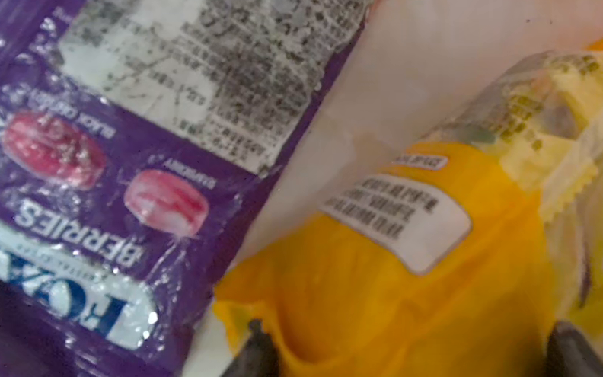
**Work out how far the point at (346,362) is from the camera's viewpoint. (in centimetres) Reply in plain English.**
Maybe 8.2 cm.

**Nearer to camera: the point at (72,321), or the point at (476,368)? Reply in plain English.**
Going with the point at (476,368).

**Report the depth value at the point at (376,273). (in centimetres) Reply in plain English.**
Roughly 8.6 cm from the viewpoint.

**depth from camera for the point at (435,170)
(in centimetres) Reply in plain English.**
About 9.7 cm from the camera.

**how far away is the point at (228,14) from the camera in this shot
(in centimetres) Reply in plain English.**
Maybe 10.9 cm.

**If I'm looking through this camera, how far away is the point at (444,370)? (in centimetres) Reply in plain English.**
8.1 cm from the camera.

